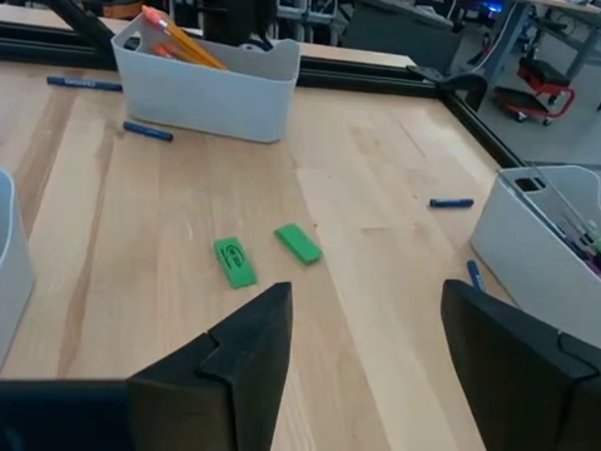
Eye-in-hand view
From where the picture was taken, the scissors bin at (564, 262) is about 31 centimetres away.
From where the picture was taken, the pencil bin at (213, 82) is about 43 centimetres away.
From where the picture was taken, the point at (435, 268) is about 38 centimetres away.
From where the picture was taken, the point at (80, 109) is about 47 centimetres away.
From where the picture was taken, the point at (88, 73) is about 53 centimetres away.
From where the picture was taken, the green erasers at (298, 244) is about 36 centimetres away.
